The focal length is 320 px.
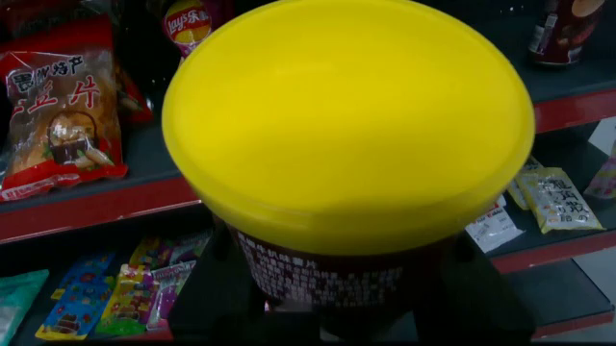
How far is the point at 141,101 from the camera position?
0.521 m

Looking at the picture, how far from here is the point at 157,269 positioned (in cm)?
74.4

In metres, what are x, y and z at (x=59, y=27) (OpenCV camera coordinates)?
(-0.384, -0.230, 0.477)

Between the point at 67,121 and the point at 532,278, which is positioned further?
the point at 532,278

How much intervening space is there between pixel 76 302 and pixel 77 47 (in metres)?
0.582

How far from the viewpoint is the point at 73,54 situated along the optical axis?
1.457 ft

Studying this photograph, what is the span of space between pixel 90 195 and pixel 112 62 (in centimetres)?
21.4

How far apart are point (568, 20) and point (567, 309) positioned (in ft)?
3.093

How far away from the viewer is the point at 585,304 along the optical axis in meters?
0.957

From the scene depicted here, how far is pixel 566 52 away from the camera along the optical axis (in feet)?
1.363

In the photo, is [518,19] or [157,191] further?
[518,19]

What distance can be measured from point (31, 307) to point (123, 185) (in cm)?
66.9

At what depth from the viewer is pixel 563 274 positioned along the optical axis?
101.4 centimetres

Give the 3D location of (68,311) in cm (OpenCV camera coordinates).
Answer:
(-54.2, 30.7, 69.9)

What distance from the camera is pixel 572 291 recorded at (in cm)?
98.0

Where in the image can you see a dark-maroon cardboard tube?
(346, 125)

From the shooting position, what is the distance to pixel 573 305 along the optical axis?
95.8 cm

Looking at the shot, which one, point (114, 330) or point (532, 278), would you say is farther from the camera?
point (532, 278)
